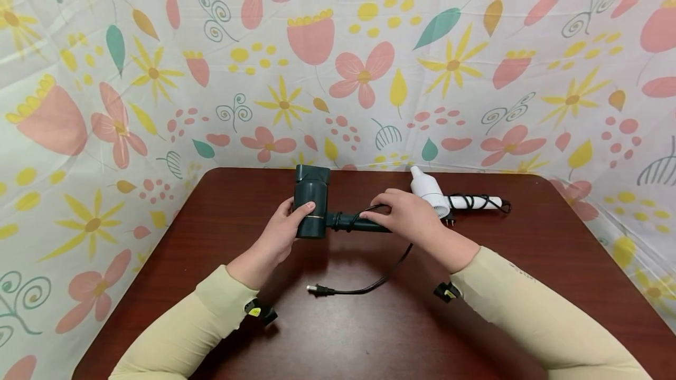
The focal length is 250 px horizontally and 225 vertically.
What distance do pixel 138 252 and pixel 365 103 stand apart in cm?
60.5

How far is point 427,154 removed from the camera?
0.692 meters

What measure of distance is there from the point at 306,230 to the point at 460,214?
0.389 metres

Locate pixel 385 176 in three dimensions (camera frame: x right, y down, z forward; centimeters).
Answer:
(17.7, -4.8, 78.3)

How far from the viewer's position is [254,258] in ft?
1.293

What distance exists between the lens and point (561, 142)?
2.105 ft

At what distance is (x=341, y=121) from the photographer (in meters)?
0.626

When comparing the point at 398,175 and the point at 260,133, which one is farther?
the point at 398,175

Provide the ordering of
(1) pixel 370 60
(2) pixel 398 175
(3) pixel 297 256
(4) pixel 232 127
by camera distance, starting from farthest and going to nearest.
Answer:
(2) pixel 398 175, (4) pixel 232 127, (3) pixel 297 256, (1) pixel 370 60

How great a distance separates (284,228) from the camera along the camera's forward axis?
41.8 cm

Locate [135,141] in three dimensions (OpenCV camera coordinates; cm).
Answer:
(-36.5, -10.2, 47.2)

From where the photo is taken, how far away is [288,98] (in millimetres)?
578

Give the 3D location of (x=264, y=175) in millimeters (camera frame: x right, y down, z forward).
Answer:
(-234, -60, 910)

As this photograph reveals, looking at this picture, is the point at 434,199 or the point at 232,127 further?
the point at 232,127

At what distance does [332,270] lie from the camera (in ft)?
1.747

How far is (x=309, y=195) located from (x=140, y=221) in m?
0.340

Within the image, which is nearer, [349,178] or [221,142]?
[221,142]

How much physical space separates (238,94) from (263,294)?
0.497 meters

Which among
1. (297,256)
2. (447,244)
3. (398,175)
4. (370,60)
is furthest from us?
(398,175)

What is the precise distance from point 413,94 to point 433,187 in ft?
0.816

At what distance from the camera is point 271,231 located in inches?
16.30

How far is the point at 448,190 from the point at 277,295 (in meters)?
0.580

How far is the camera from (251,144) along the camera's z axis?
712 millimetres
